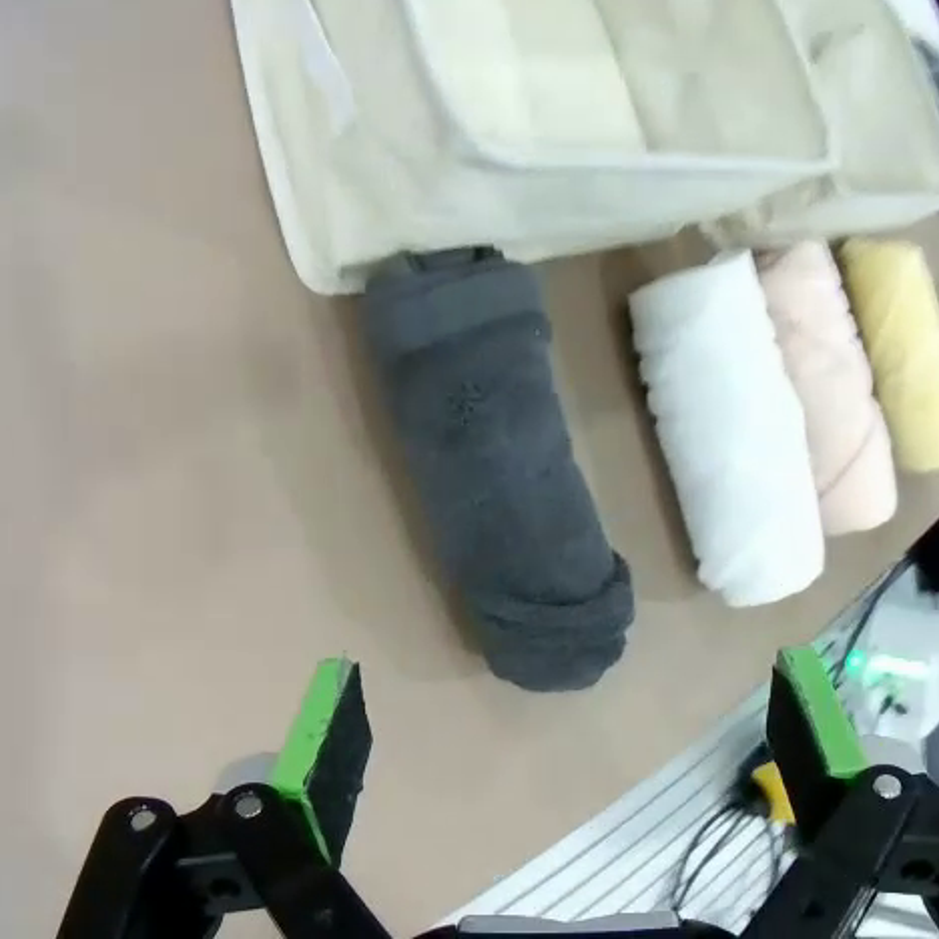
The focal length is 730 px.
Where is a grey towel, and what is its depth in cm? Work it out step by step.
Position in the image: (498, 470)
Endpoints: (431, 254), (566, 690)
Apparent span = sqrt((566 - 431)^2 + (690 - 254)^2) = 456 px
Real span ≈ 20.2 cm
Depth = focal length * real span / apparent span = 730 * 20.2 / 456 = 32.3 cm
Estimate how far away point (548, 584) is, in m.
0.30
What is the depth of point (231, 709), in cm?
27.7
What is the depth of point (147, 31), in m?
0.26
